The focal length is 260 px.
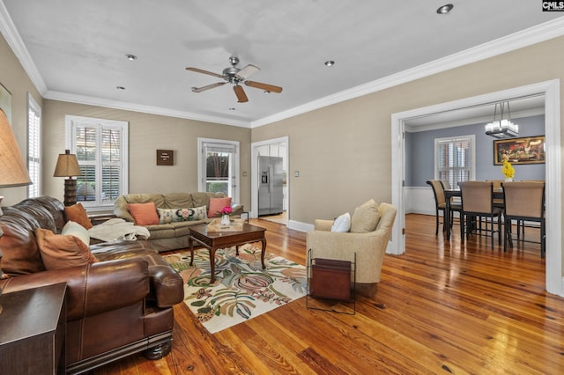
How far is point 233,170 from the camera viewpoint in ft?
22.0

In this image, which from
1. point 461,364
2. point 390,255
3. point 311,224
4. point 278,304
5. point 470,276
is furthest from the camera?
point 311,224

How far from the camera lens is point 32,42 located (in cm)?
286

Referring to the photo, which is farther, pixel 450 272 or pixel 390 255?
pixel 390 255

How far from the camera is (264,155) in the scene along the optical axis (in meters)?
7.69

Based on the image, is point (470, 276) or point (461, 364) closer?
point (461, 364)

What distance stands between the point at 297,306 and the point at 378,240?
3.11 feet

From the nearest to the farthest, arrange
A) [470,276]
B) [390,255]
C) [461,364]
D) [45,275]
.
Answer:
[45,275], [461,364], [470,276], [390,255]

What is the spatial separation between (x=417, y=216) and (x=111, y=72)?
7720 millimetres

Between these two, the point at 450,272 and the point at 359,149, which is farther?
the point at 359,149

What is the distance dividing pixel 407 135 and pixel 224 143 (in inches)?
219

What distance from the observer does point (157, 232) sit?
12.7 feet

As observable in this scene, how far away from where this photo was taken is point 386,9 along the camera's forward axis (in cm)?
233

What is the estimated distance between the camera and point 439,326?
2.02m

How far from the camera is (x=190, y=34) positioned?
2705 millimetres

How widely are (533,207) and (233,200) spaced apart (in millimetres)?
5775

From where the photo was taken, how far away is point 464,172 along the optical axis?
23.1ft

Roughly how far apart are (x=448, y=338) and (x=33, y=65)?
543 centimetres

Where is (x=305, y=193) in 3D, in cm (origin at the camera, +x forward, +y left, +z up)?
(548, -50, -12)

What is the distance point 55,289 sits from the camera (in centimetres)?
120

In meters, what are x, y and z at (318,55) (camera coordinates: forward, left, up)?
(3.18, -0.45, 1.63)

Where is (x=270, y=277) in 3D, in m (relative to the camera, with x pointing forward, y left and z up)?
(2.97, 0.14, -1.04)

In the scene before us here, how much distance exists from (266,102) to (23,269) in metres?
4.45
